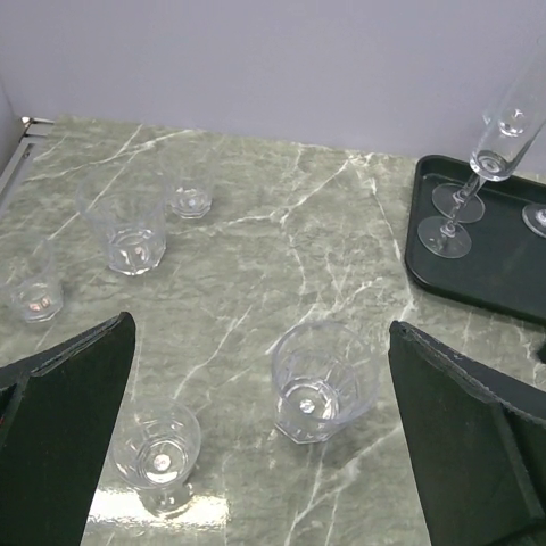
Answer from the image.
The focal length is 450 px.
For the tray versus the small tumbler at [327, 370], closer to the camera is the small tumbler.
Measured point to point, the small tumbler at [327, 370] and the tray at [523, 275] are 29.1 centimetres apart.
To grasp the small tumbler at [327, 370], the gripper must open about 10.5 centimetres.
